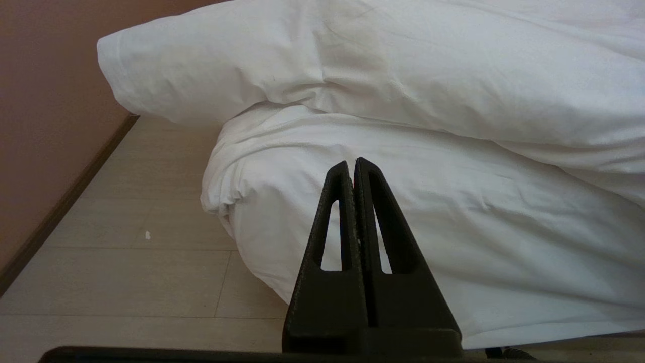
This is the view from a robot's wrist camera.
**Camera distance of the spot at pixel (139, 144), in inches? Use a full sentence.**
The camera sees the spot at pixel (139, 144) at a depth of 50 inches.

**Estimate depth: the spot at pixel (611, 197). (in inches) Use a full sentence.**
In camera coordinates, the spot at pixel (611, 197) has a depth of 14 inches.

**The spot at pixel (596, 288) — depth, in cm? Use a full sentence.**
Looking through the camera, the spot at pixel (596, 288) is about 41 centimeters away.

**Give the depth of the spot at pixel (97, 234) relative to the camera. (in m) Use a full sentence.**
Measured from the camera, the spot at pixel (97, 234) is 1.01 meters away.

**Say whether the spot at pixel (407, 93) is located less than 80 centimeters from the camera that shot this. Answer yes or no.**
yes

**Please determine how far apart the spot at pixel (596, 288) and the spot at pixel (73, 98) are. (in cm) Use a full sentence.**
The actual distance between the spot at pixel (596, 288) and the spot at pixel (73, 98) is close to 144 centimeters.

